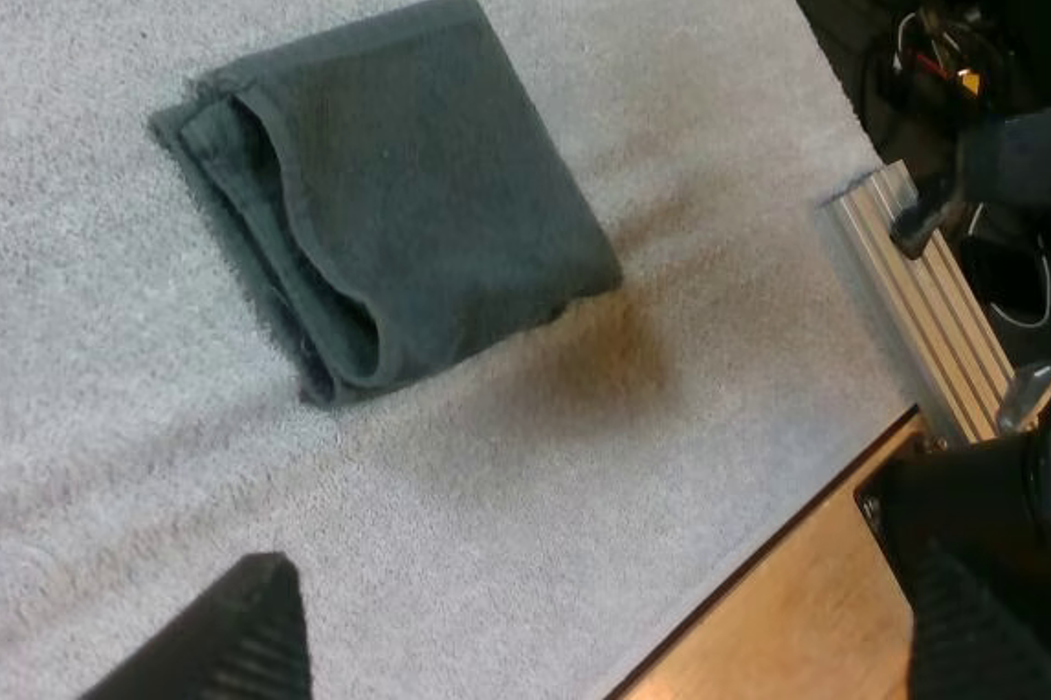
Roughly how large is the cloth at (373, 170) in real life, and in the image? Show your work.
Real size ≈ 14.4 cm
Edge pixels: (302, 40), (472, 352)
Size in pixels = √((472 − 302)² + (352 − 40)²) = 355 px
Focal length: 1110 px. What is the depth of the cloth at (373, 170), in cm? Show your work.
Distance = focal length × real size ÷ size in pixels = 1110 × 14.4 ÷ 355 = 45.0 cm
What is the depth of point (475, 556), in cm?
43.0
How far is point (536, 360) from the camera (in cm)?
47.9
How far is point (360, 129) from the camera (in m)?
0.456
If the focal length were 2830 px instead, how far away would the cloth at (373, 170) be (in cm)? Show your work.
Distance = focal length × real size ÷ size in pixels = 2830 × 14.4 ÷ 355 = 114.8 cm
